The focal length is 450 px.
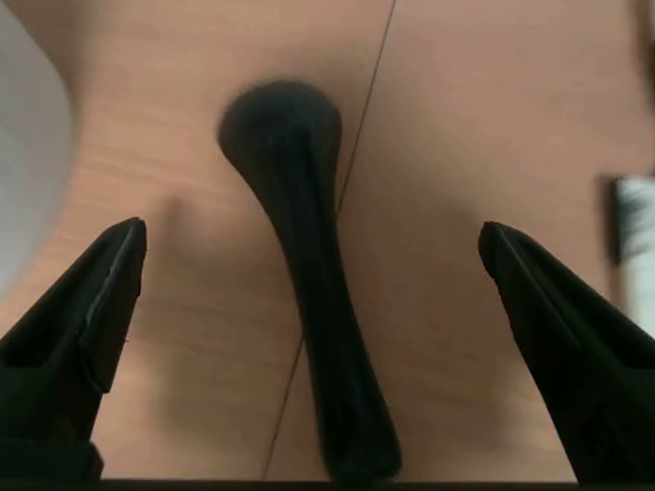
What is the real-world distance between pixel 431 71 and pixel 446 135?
3.1cm

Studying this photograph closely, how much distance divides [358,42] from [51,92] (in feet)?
0.417

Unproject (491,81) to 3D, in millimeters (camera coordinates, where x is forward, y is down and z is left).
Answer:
(185, -66, -65)

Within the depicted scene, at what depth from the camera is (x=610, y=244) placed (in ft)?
0.549

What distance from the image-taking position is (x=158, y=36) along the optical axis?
186mm

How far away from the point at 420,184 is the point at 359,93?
47 mm

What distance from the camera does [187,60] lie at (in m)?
0.184

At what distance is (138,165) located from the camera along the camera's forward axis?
17.0cm

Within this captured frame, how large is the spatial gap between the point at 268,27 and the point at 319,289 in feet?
0.390

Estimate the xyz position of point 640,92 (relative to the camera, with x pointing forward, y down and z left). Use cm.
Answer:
(18.4, -5.9, -12.0)

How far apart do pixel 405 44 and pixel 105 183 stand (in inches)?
5.38

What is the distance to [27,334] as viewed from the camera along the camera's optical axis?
3.20 inches

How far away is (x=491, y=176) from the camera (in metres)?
0.173

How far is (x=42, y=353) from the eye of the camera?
0.081m

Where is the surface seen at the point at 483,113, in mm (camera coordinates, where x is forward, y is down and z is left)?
(180, -51, -60)

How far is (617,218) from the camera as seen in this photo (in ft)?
0.546

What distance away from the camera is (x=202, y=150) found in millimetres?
172

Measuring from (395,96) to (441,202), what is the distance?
49 millimetres
